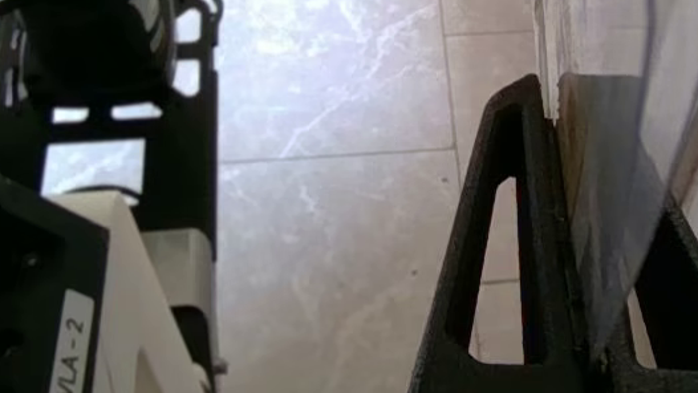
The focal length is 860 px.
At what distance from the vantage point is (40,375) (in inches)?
10.12

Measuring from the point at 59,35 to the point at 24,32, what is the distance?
42 mm

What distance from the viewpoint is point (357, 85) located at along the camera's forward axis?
175.2 cm

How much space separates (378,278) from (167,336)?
3.711 feet

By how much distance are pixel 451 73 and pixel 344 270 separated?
48.0cm

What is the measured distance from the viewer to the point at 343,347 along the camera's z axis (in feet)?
4.798

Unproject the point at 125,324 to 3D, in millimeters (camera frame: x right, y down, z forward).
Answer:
(-74, 43, 313)

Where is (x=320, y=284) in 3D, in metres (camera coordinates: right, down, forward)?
(-0.044, 0.149, 1.527)

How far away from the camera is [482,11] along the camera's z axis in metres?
1.828

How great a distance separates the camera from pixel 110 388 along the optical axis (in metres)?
0.288

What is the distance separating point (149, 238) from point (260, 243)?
102.1 cm

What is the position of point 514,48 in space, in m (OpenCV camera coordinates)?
(0.345, -0.309, 1.762)

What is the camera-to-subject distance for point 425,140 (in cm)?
166.0

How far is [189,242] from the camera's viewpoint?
1.831 ft

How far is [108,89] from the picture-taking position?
2.012 ft

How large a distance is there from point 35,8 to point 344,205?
107.5 cm

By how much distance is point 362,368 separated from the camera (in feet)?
4.719
